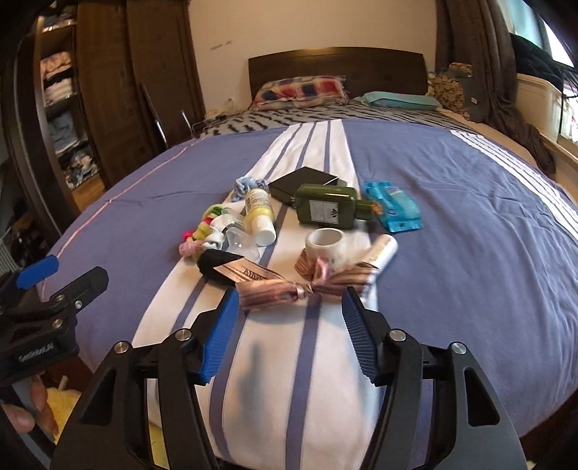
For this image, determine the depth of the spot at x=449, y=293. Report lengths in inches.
The camera is 5.4in from the spot at x=449, y=293.

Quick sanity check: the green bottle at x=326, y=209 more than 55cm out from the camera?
No

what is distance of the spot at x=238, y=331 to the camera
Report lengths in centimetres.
Around 14.8cm.

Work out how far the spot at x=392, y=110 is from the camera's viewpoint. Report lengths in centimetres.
About 101.7cm from the camera.

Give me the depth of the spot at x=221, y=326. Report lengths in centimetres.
That's 8.6cm.

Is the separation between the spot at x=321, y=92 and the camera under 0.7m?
No

